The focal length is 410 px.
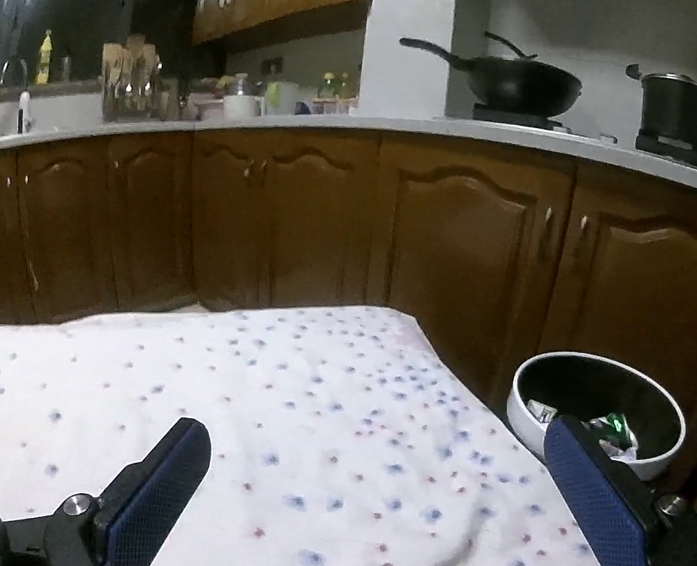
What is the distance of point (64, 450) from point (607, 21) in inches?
62.20

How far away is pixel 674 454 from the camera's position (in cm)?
25.9

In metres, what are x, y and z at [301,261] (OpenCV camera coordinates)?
(-0.137, -0.064, 1.190)

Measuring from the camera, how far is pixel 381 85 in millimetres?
1232

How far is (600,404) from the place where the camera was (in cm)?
42.4

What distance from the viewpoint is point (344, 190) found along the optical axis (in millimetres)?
1027

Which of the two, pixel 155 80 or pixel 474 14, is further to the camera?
pixel 155 80

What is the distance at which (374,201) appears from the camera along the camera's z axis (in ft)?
3.191

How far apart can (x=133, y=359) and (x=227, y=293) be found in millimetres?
1111

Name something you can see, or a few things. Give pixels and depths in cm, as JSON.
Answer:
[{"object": "spotted tabletop", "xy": [295, 430], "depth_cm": 33.5}]

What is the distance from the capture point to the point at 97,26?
144.5 cm

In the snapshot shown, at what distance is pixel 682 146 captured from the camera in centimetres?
65.5

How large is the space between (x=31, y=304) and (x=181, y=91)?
1195mm

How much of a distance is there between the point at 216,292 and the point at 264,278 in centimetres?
34.5

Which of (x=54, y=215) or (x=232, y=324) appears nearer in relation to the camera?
(x=232, y=324)

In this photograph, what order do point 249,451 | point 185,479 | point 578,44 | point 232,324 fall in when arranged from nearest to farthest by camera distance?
point 185,479 → point 249,451 → point 232,324 → point 578,44

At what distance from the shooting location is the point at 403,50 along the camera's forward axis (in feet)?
3.772

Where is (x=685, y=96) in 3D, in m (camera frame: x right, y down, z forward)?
(0.745, -0.440, 0.605)
